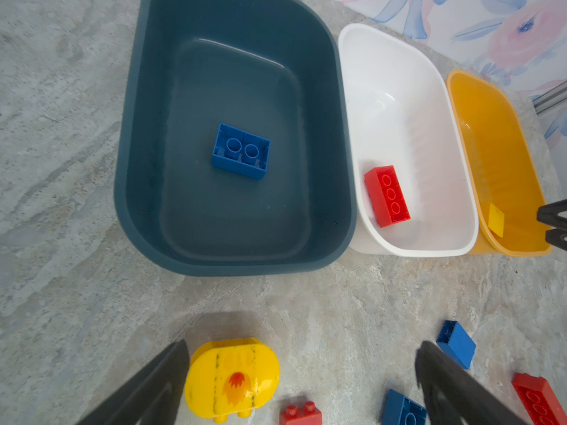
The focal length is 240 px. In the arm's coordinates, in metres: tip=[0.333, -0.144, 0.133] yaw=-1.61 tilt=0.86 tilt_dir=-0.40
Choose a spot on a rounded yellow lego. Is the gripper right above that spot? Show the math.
Rounded yellow lego: at (234, 370)
Going straight down, the gripper lands at: (243, 328)
Offset right in the image ~ -0.009 m
Offset up in the image ~ -0.022 m
Image right, in the arm's axes = (cos(yaw), sin(yaw)) = (cos(-1.61), sin(-1.61)) = (-0.039, -0.999)
Image up, in the arm's axes = (-sin(yaw), cos(yaw)) = (0.999, -0.039)
Move = offset right * image right + offset up * image up = -0.009 * (-0.039, -0.999) + (-0.022) * (0.999, -0.039) = (-0.022, 0.010) m
Goal = tip + move = (0.333, -0.144) + (-0.022, 0.010) = (0.311, -0.134) m
Distance to move = sqrt((-0.022)**2 + 0.010**2) = 0.024 m
Lined up (within 0.02 m)? 0.024 >= 0.02, so no
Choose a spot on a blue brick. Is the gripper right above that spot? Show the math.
Blue brick: at (456, 344)
Going straight down, the gripper lands at: (243, 328)
Offset right in the image ~ 0.241 m
Offset up in the image ~ -0.024 m
Image right, in the arm's axes = (cos(yaw), sin(yaw)) = (cos(-1.61), sin(-1.61)) = (-0.039, -0.999)
Image up, in the arm's axes = (-sin(yaw), cos(yaw)) = (0.999, -0.039)
Move = offset right * image right + offset up * image up = 0.241 * (-0.039, -0.999) + (-0.024) * (0.999, -0.039) = (-0.033, -0.240) m
Goal = tip + move = (0.333, -0.144) + (-0.033, -0.240) = (0.300, -0.384) m
Distance to move = sqrt((-0.033)**2 + (-0.240)**2) = 0.242 m
Lined up (within 0.02 m)? 0.242 >= 0.02, so no
